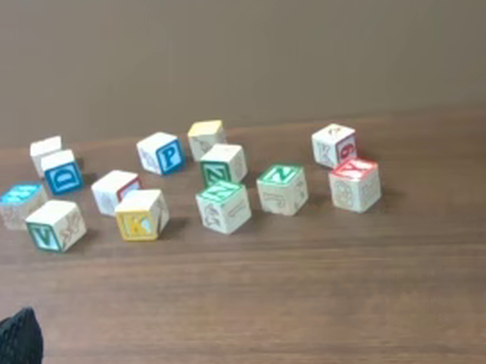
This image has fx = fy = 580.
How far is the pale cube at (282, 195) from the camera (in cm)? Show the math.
Actual size: about 3.9 cm
Endpoints: (282, 165), (282, 214)
Size in the image = 214 - 165 = 49 px
Depth = focal length * actual size / size in the image = 580 * 3.9 / 49 = 46.2 cm
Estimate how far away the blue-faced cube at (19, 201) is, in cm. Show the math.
Actual size: about 4.6 cm
Endpoints: (3, 225), (34, 183)
Size in the image = sqrt((34 - 3)^2 + (225 - 183)^2) = 52 px
Depth = focal length * actual size / size in the image = 580 * 4.6 / 52 = 51.3 cm
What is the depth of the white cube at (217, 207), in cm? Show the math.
Actual size: about 4.0 cm
Endpoints: (199, 207), (250, 207)
Size in the image = 250 - 199 = 51 px
Depth = focal length * actual size / size in the image = 580 * 4.0 / 51 = 45.5 cm
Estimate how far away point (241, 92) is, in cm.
64.5
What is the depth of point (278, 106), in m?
0.648
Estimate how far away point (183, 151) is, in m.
0.617
